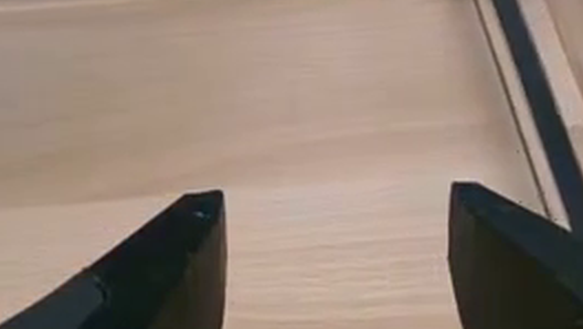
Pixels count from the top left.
Operator: which of point [489, 206] and point [102, 62] does the camera see from farther away
Answer in a sentence.
Robot: Comparing point [489, 206] with point [102, 62], the object at greater depth is point [102, 62].
Operator: When you look at this picture and think about how far things are from the camera, which would you say is nearer, point [502, 115] or point [500, 208]? Answer in a sentence.
Robot: Comparing how far point [502, 115] and point [500, 208] are from the camera, the nearer is point [500, 208].
Operator: Distance from point [250, 261] to point [102, 62]? Give it in centimetres. Answer in a sentence.
Robot: A string stretched from point [102, 62] to point [250, 261] would measure 11.8 centimeters.
Operator: Tell me the distance from the viewpoint to point [34, 78]. Give it in centimetres. Answer in a sentence.
Robot: The camera sees point [34, 78] at a depth of 31.6 centimeters.
